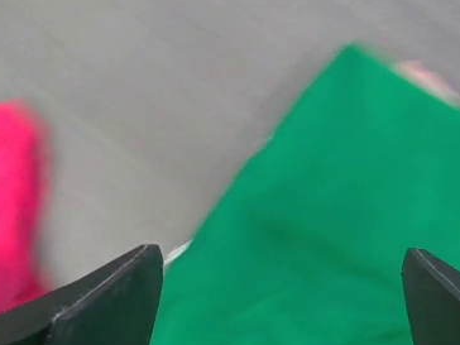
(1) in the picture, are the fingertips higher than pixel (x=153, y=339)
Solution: Yes.
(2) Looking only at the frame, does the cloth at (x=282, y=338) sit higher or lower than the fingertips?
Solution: Lower.
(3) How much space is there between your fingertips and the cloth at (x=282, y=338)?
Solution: Approximately 125 millimeters.
